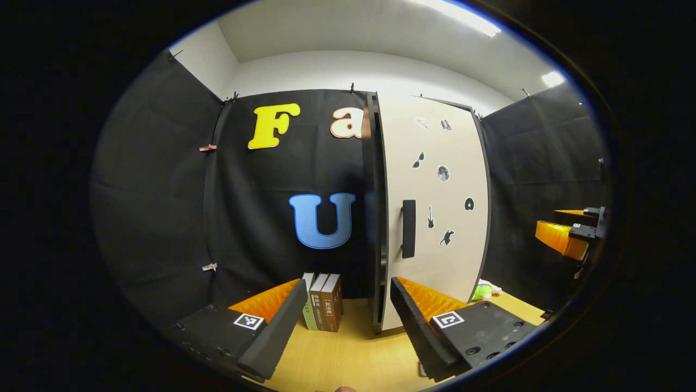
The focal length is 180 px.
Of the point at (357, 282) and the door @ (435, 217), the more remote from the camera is the point at (357, 282).
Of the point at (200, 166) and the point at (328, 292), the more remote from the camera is the point at (200, 166).
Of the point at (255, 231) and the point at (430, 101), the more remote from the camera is the point at (255, 231).
